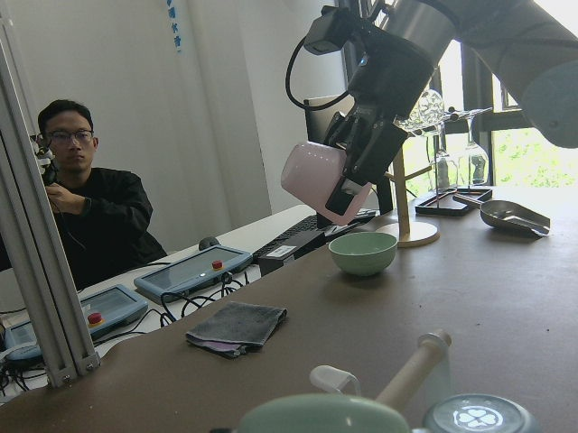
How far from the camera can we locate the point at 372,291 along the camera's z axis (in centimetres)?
73.4

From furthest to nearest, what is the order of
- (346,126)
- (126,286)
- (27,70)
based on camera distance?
(27,70) → (126,286) → (346,126)

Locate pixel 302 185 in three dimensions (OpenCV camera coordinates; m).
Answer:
(0.013, -0.033, 0.410)

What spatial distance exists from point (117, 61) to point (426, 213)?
214.8 cm

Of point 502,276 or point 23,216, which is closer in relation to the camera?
point 23,216

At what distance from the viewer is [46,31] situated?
2.221 meters

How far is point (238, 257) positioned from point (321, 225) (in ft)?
1.007

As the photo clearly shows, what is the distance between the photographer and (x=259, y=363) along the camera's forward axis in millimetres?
576

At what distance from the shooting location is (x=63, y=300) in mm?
588

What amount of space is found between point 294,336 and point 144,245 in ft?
3.739

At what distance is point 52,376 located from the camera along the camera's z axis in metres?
0.586

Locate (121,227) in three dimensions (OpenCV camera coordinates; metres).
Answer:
(-0.575, 0.030, 1.438)

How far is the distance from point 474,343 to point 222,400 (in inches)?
12.93

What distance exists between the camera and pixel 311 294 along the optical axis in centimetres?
76.6

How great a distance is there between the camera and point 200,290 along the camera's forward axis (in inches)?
43.98

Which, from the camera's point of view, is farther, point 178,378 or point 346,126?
point 178,378

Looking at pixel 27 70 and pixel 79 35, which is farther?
pixel 79 35

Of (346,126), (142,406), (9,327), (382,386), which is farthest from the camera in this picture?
(9,327)

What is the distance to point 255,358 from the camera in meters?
0.593

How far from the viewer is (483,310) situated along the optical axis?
61.7cm

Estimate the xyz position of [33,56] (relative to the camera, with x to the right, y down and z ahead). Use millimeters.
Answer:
(-1341, -855, 2193)

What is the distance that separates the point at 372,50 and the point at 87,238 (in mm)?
1285

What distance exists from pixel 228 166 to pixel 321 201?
2.301m
